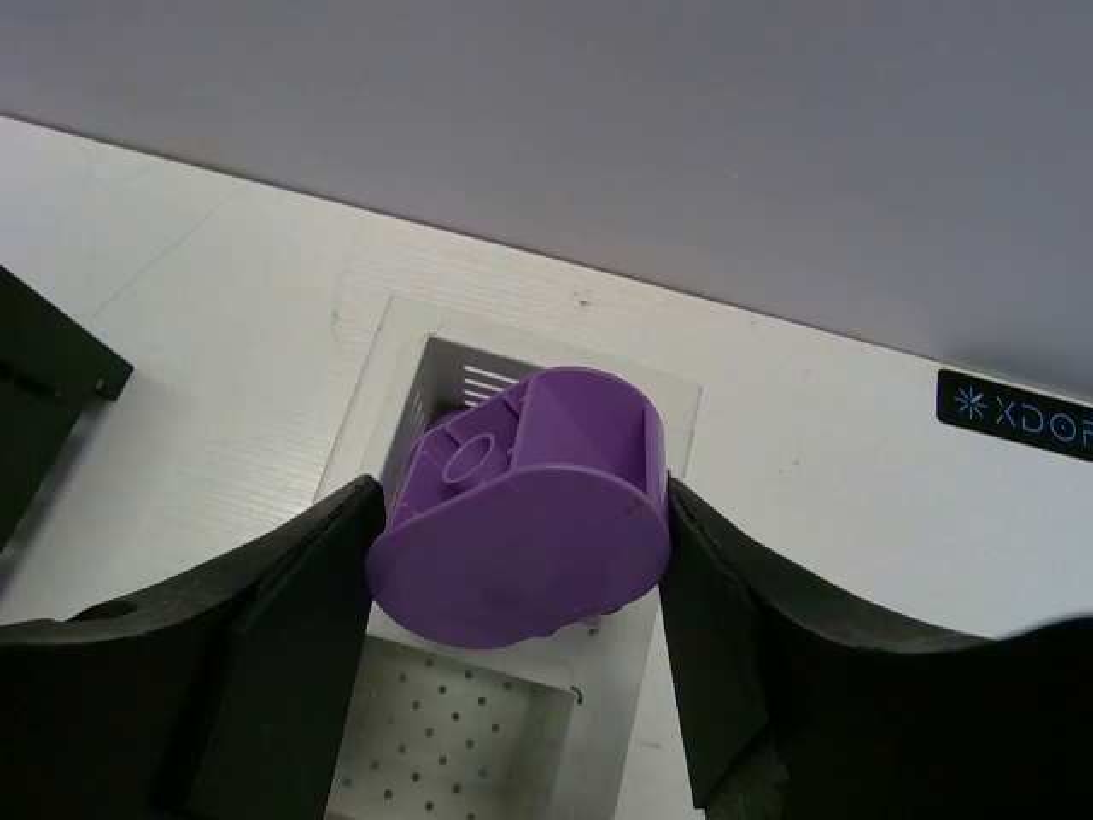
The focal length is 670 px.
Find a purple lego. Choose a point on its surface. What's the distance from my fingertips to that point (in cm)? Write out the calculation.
Where the fingertips would meet: at (518, 494), depth: about 14.9 cm
Purple lego: at (530, 525), depth: about 11.8 cm
Forward = object depth - fingertip depth = 11.8 - 14.9 = -3.1 cm
Right of the fingertips: about 0.3 cm
Down from the fingertips: about 0.2 cm
Distance = sqrt(forward^2 + right^2 + down^2) = sqrt((-3.1)^2 + 0.3^2 + 0.2^2) = 3.1 cm
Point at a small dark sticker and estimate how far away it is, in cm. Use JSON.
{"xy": [981, 405], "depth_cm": 37.9}
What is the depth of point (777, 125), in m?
0.26
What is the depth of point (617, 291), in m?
0.38
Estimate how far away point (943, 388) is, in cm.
38.0
